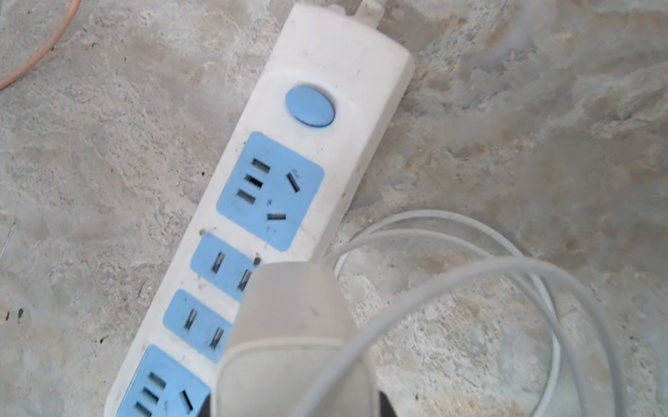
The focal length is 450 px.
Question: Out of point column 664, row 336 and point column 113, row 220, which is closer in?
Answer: point column 664, row 336

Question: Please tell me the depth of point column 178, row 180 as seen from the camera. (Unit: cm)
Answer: 21.1 cm

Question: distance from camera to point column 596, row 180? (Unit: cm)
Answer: 18.0 cm

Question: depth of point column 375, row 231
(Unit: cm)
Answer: 19.5 cm

